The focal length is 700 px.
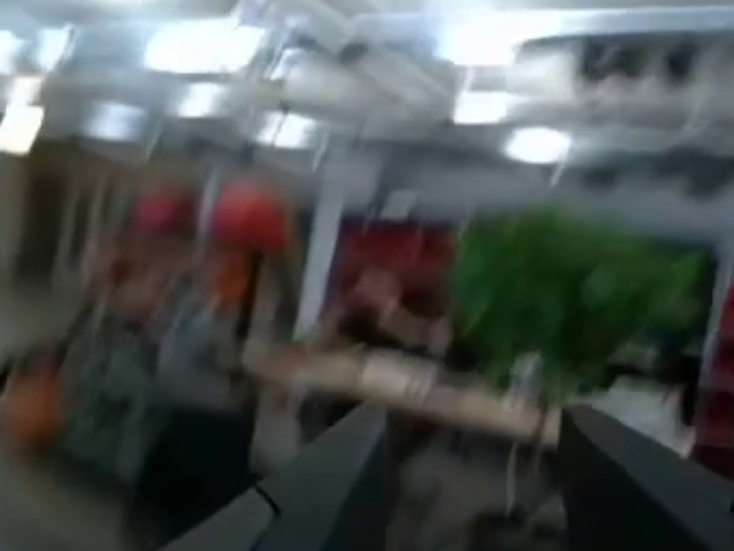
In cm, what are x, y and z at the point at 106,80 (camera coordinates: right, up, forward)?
(-156.6, 117.3, 443.6)

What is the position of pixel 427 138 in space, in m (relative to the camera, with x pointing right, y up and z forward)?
(0.361, 0.797, 4.136)

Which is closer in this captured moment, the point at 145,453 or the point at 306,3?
the point at 145,453

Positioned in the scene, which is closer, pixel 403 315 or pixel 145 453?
pixel 145 453

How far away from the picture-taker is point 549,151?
394.9 cm

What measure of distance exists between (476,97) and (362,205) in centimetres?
95.2

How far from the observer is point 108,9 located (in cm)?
407.9

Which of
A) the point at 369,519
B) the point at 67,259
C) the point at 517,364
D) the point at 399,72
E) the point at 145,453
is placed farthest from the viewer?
the point at 67,259

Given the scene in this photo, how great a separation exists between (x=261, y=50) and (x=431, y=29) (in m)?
1.03

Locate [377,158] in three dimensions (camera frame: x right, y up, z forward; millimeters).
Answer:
(74, 700, 4259)

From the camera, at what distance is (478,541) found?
65.1cm

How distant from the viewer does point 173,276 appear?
314.8 centimetres

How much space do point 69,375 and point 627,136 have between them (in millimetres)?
3031

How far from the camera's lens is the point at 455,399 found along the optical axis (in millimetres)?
2592

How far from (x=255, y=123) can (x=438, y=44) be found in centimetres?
137.9

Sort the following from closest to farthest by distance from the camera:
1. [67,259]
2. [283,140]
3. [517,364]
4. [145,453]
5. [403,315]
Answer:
[517,364], [145,453], [403,315], [283,140], [67,259]

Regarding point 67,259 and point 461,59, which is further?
point 67,259

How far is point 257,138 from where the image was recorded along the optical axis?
4359mm

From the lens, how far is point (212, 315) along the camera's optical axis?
3.04 meters

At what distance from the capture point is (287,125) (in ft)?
14.17

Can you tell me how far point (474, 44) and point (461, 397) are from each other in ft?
5.71

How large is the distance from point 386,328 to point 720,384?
152.4 centimetres

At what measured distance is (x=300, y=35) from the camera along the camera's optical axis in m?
3.69
